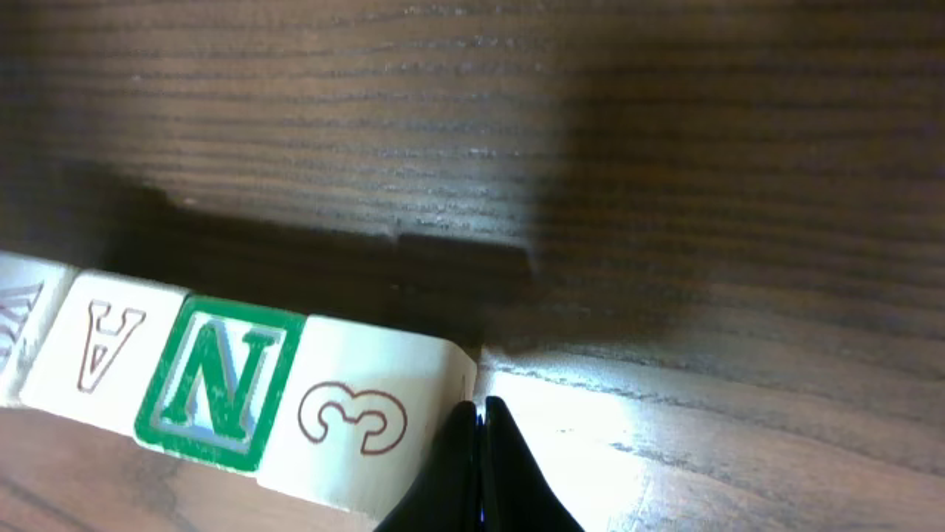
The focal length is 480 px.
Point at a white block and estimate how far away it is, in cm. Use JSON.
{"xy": [99, 353], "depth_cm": 10.5}
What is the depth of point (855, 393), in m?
0.093
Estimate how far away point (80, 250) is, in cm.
13.7
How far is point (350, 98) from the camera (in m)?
0.104
